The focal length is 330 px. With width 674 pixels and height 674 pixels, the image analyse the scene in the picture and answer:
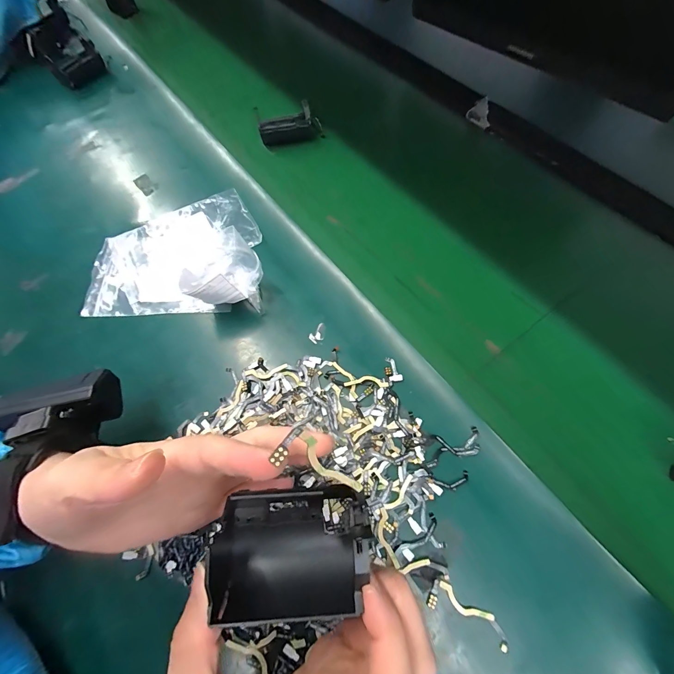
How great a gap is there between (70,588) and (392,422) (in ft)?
0.87

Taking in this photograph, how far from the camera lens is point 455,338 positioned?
0.32 metres

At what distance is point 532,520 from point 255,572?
0.20m

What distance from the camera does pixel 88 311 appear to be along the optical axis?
1.088ft

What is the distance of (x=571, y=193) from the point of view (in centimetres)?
42.1

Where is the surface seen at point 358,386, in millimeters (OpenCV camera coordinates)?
(18, 43, 284)

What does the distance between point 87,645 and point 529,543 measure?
12.42 inches

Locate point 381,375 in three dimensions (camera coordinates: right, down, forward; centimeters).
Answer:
(3.9, 3.4, 28.6)

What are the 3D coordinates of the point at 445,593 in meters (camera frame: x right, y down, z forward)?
(0.074, 0.174, 0.223)

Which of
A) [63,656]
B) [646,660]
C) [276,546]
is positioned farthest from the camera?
[63,656]

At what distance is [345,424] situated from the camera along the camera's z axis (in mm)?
271

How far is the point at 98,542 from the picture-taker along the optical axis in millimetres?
188

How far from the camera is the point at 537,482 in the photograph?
0.809ft

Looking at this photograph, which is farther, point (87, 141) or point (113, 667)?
point (87, 141)

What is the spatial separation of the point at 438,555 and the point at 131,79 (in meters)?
0.73

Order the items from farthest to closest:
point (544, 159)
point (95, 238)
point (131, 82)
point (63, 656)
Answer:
point (131, 82), point (544, 159), point (95, 238), point (63, 656)

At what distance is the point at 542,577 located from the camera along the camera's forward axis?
0.23 m

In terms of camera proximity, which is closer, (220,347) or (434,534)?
(434,534)

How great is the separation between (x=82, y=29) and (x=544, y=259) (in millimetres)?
870

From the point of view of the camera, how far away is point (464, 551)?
0.767 feet

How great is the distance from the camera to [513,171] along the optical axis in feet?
1.49

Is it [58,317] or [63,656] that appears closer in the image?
[63,656]

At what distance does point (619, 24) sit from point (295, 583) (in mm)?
761
